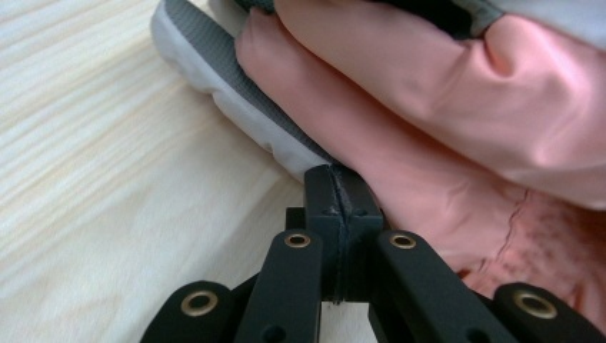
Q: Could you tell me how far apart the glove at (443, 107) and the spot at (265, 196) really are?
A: They're about 70 mm apart.
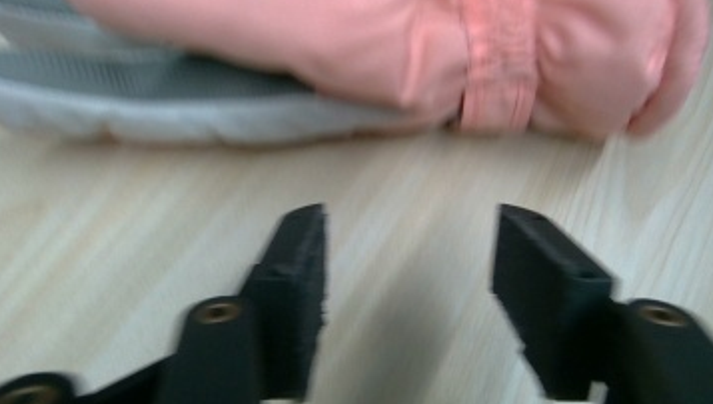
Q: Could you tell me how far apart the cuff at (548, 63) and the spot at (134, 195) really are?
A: They're about 133 mm apart.
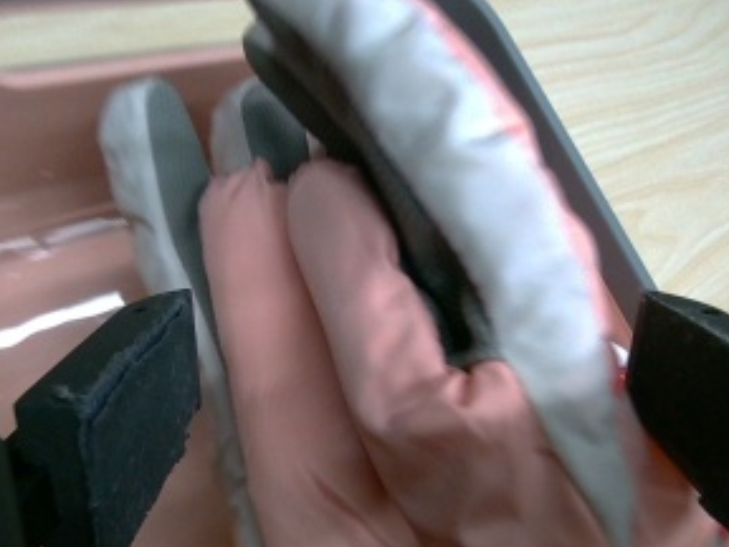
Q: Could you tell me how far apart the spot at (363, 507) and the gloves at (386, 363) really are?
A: They're about 27 mm apart.
